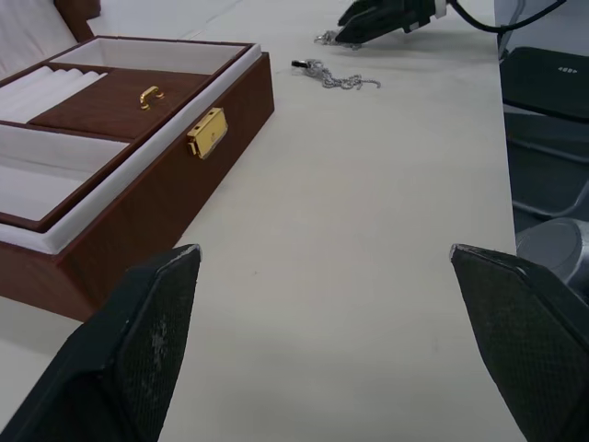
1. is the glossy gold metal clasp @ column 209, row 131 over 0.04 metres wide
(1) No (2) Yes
1
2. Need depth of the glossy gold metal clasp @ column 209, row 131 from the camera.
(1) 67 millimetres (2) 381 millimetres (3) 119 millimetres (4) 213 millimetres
4
